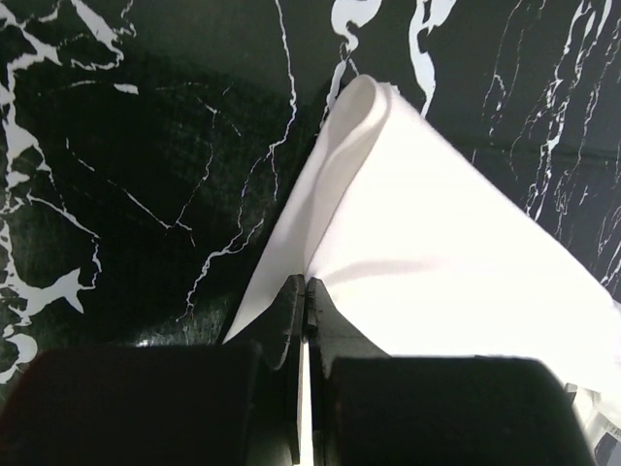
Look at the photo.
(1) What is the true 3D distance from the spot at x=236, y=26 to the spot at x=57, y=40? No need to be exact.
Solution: 0.05m
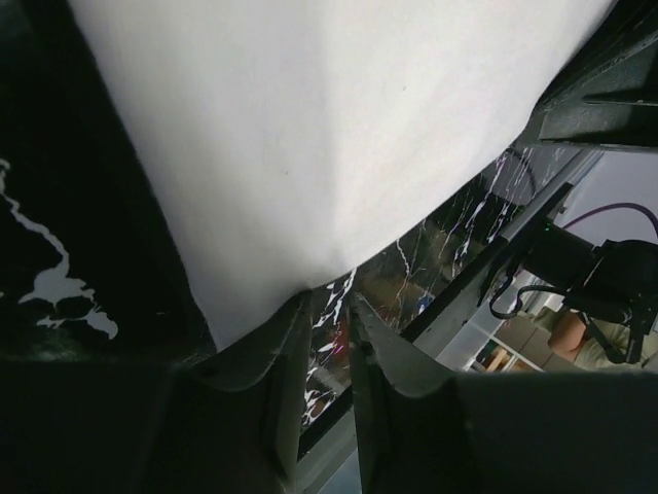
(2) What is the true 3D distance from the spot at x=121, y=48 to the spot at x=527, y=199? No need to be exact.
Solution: 0.39m
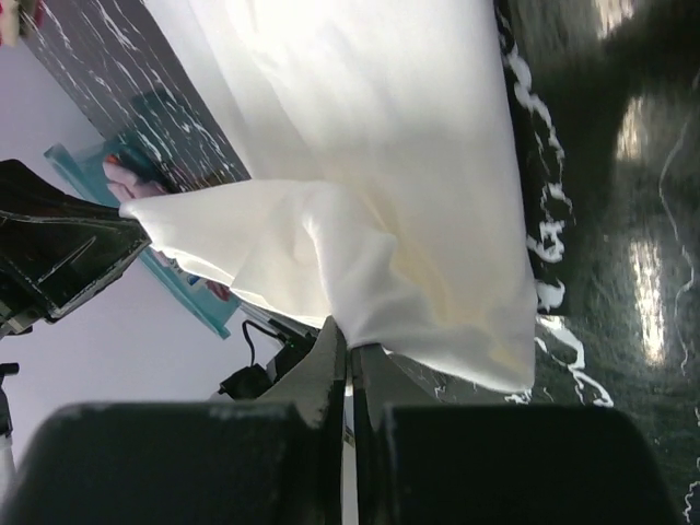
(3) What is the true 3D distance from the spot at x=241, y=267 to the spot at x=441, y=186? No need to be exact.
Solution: 0.10m
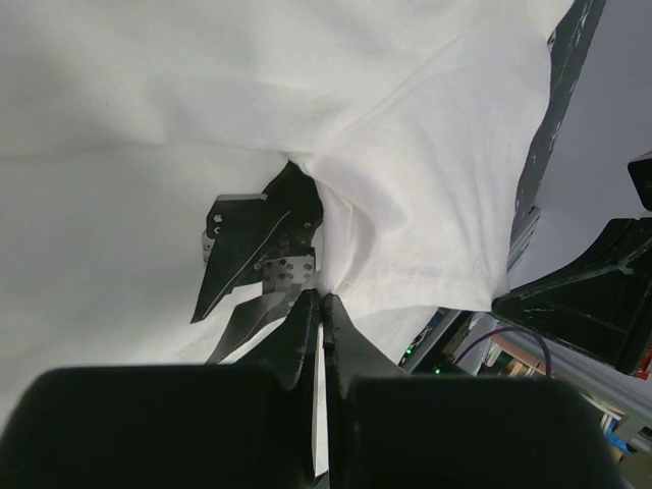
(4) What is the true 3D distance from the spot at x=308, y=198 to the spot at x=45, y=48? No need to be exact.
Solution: 0.10m
